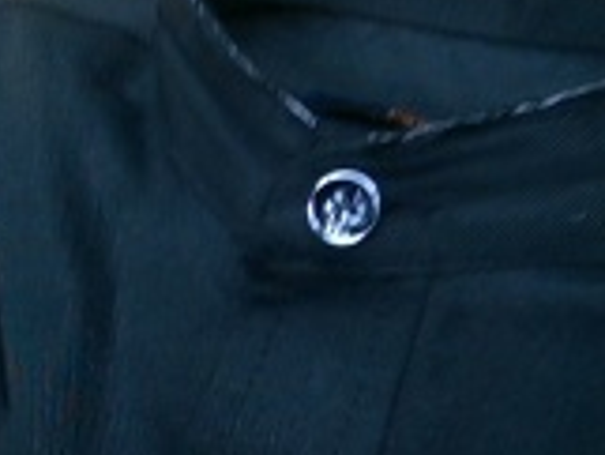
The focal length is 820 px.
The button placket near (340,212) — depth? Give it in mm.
Maybe 124 mm.

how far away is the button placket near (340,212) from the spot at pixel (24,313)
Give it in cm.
About 5.7 cm.

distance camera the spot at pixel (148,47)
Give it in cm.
18.0 cm.

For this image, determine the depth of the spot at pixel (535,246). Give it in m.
Looks like 0.126 m.

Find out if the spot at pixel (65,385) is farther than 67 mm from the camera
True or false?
true

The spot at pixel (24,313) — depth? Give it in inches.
The spot at pixel (24,313) sits about 5.4 in away.

